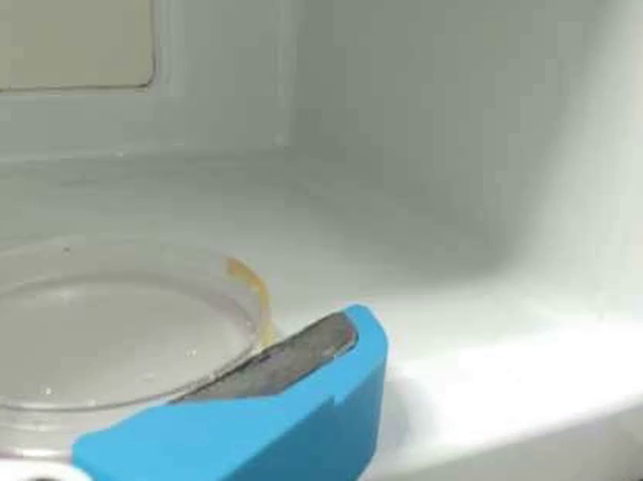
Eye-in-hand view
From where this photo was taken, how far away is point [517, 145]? Around 0.264 m.
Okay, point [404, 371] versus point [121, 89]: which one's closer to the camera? Point [404, 371].
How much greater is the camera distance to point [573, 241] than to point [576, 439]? Around 0.044 m.
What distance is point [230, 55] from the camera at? Around 0.376 m.
